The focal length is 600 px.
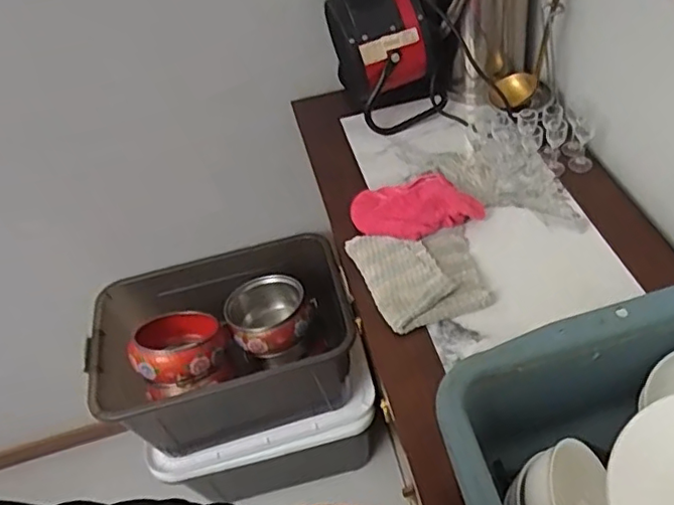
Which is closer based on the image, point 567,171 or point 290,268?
point 567,171

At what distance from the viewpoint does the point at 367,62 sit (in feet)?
3.204

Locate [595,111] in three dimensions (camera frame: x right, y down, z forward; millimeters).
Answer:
(402, -221, 895)

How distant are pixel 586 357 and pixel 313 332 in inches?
38.66

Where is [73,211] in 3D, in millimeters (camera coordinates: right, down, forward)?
(-439, -67, 1095)

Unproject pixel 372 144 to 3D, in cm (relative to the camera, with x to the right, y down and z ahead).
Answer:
(6.3, -18.3, 103.1)

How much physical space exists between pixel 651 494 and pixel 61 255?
1131 millimetres

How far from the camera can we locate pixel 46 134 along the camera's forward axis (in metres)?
0.971

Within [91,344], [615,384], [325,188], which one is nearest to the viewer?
[615,384]

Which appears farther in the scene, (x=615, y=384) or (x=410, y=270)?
(x=410, y=270)

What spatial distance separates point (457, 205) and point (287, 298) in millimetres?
670

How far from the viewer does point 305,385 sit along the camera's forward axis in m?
1.403

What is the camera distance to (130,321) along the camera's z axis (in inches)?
54.32

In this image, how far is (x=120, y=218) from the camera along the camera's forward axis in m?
1.191

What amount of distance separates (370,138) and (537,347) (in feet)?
1.969

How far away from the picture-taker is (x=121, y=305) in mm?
1388

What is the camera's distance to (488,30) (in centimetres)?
103.5

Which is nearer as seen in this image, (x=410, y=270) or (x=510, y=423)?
(x=510, y=423)

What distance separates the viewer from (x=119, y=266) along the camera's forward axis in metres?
1.333

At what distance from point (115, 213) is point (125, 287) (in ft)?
0.849

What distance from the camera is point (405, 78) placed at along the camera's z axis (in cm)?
104.9

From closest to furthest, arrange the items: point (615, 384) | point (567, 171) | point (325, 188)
point (615, 384) → point (567, 171) → point (325, 188)

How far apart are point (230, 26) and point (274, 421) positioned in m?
0.847
